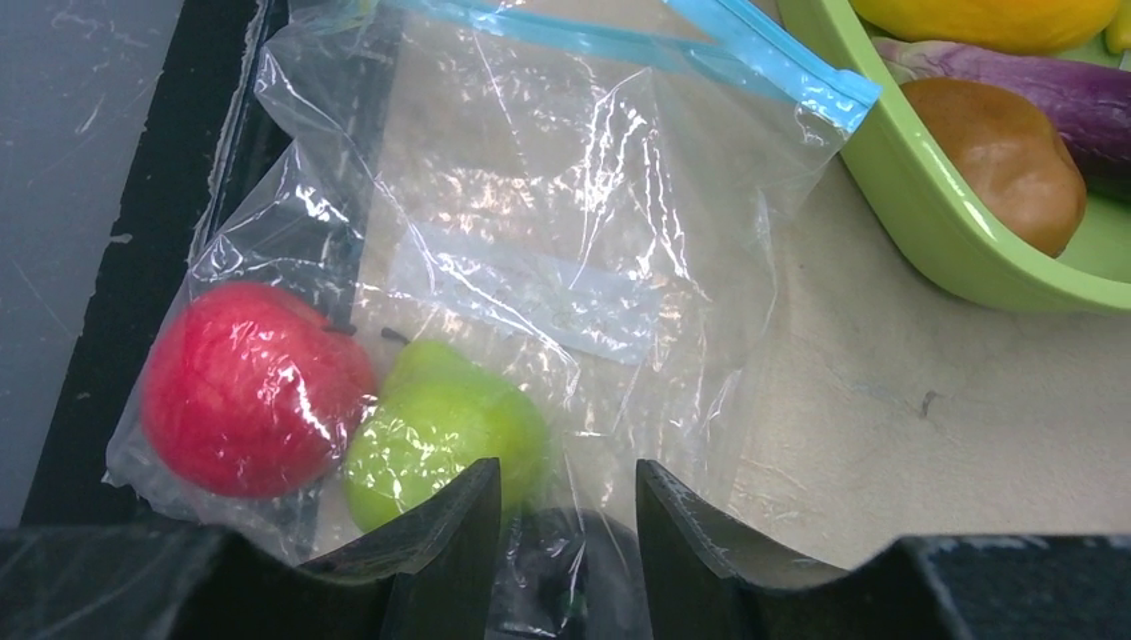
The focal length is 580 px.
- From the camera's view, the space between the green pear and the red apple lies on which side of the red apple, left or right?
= right
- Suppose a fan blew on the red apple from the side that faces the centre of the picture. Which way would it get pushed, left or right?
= left
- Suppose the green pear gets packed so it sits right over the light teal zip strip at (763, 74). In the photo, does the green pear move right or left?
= right
